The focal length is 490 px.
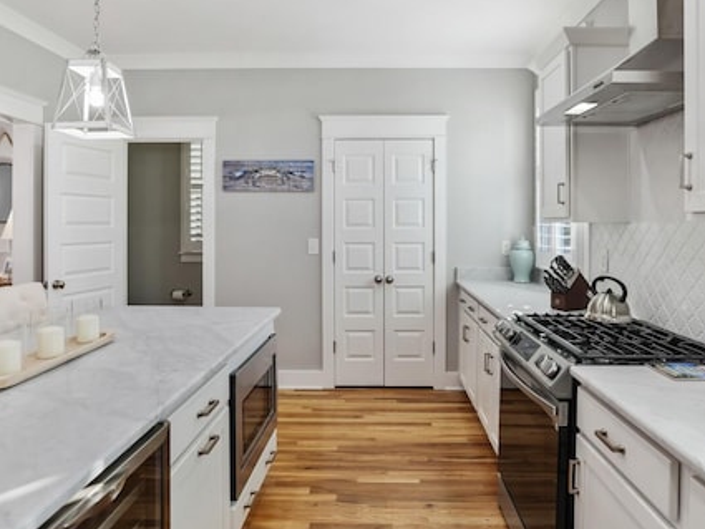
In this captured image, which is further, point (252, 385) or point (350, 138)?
point (350, 138)

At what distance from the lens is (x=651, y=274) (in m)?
2.19

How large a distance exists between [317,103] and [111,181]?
1799 millimetres

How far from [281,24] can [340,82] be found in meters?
0.77

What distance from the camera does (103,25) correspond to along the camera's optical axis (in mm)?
3491

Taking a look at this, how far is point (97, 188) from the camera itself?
3.92m

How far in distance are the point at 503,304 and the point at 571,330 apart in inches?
33.3

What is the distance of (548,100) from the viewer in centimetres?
257

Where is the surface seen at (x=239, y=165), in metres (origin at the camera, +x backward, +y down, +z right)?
(-4.13, -0.85, -0.94)

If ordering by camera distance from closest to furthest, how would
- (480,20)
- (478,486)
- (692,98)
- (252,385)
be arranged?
(692,98) → (252,385) → (478,486) → (480,20)

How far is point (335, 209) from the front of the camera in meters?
4.03

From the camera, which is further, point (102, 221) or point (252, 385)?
point (102, 221)

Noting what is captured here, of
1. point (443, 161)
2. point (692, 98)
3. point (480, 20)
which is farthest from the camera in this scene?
point (443, 161)

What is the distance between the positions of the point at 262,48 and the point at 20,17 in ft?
5.26

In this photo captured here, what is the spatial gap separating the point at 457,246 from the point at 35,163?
127 inches

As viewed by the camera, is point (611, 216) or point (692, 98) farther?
point (611, 216)

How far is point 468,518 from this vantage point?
7.66ft

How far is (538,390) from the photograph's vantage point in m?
1.73

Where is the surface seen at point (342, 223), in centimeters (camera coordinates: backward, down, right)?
(-404, -35, -7)

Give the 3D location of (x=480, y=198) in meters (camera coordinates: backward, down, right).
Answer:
(-3.99, -0.56, 1.08)

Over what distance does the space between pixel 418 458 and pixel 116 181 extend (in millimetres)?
3235

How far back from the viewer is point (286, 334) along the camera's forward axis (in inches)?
165

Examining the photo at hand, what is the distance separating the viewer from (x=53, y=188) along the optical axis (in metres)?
3.52
